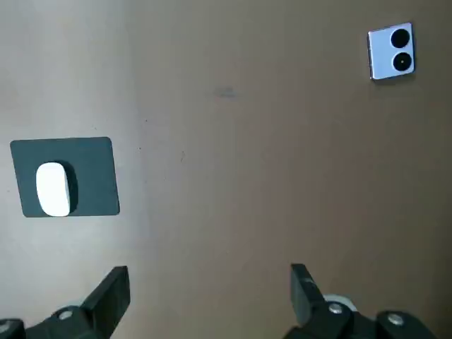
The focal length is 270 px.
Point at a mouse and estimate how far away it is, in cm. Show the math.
Position in the image: (52, 186)
Endpoints: (49, 163), (56, 216)
Apparent span = sqrt((56 - 49)^2 + (216 - 163)^2) = 53 px
True span ≈ 11.0 cm
Distance from the camera = focal length * true span / apparent span = 270 * 11.0 / 53 = 56.0 cm
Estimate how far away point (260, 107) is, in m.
0.523
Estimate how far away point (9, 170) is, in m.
0.556
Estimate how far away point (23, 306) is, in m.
0.616
